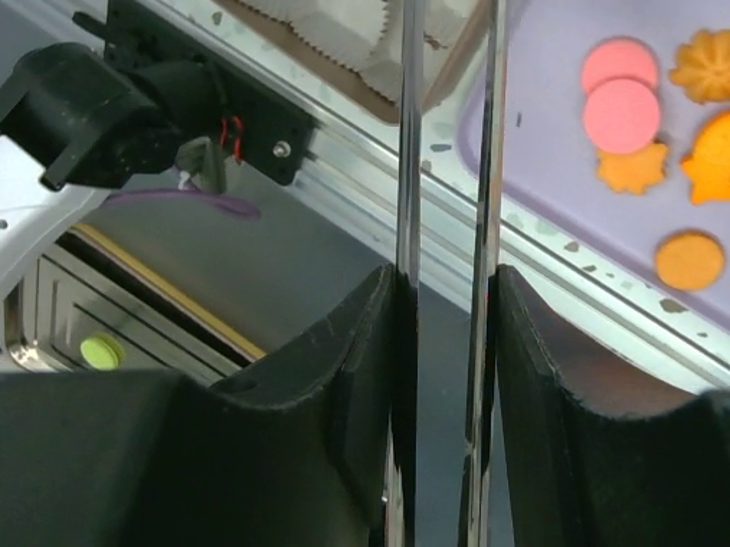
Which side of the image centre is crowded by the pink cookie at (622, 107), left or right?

right

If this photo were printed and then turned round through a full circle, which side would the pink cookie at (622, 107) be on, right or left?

right

